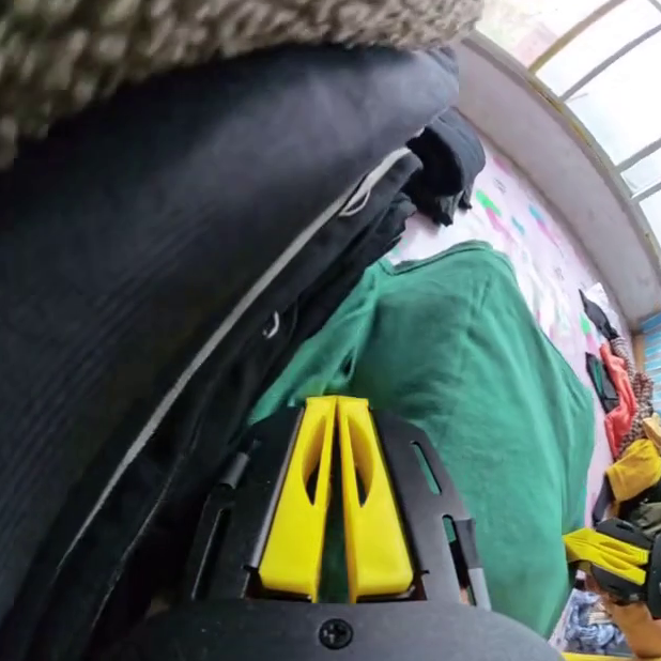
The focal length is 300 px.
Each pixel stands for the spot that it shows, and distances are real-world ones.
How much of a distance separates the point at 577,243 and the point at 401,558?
2.195 meters

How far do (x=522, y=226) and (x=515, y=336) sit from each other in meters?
1.228

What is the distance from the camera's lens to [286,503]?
70mm

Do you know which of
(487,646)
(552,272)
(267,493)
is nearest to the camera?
(487,646)

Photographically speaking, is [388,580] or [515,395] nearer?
[388,580]

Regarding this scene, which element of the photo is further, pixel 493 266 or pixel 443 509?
pixel 493 266

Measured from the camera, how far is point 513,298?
208 mm

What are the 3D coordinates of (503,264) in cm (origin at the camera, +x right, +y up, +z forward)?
(13.7, 5.9, 22.2)

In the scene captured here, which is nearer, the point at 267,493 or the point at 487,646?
the point at 487,646

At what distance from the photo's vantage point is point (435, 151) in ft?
2.151

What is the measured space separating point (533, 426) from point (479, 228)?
910mm

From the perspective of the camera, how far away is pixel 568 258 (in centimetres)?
128.4

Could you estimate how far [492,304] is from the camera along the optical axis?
0.627ft

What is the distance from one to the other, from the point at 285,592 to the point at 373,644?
25 millimetres

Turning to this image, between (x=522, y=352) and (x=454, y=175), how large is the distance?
25.34 inches

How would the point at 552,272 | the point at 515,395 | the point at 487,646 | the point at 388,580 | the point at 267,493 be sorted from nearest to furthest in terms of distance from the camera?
the point at 487,646 < the point at 388,580 < the point at 267,493 < the point at 515,395 < the point at 552,272

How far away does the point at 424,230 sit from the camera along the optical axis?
2.462ft

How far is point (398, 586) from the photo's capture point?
1.93 inches

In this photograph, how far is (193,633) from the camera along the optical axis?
32mm

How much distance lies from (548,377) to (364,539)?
8.34 inches

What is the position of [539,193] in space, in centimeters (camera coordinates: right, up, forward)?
(124.0, 91.2, 152.8)

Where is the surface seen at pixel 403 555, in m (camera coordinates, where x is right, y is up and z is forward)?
(0.018, -0.051, 0.056)

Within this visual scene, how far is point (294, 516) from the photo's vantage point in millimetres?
66
